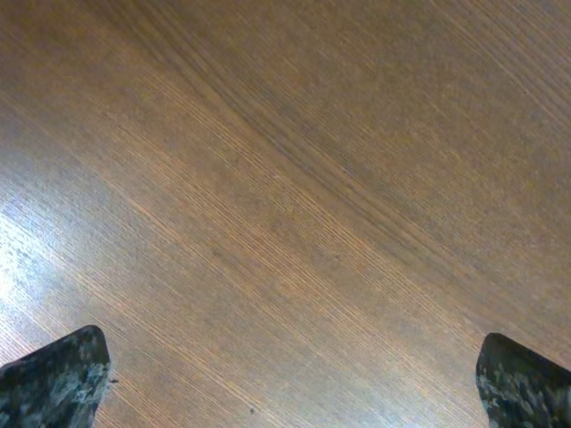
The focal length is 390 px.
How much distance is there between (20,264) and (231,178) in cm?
18.5

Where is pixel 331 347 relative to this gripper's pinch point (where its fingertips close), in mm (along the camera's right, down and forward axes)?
(35, 76, 221)

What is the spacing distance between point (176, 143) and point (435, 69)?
0.218 m

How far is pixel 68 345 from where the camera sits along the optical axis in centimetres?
8.1

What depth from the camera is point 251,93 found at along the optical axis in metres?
0.312

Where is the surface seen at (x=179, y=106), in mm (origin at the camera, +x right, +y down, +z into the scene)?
(-85, -86, 313)

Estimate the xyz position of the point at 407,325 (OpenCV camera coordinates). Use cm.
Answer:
(10.1, 9.2, 31.4)

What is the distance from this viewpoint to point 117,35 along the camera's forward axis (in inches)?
12.31

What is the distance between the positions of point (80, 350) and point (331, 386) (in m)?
0.273

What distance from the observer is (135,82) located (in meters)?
0.314

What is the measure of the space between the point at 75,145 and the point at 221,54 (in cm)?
13.9

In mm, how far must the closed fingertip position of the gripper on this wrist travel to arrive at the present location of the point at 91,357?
47

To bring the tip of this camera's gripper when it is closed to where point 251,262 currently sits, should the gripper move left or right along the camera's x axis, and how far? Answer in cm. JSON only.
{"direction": "left", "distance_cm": 3.0}

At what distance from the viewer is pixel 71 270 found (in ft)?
1.047

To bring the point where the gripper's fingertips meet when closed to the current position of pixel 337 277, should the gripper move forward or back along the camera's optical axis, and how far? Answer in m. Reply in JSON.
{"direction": "forward", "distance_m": 0.220}

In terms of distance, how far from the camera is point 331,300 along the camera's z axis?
1.034ft

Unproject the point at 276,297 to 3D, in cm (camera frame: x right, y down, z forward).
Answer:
(-0.7, 6.9, 31.6)

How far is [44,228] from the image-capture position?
31.9 cm

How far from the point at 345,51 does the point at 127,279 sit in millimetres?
256

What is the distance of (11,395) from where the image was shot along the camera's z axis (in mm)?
64

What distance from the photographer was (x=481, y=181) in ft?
1.016

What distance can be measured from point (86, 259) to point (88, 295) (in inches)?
1.15
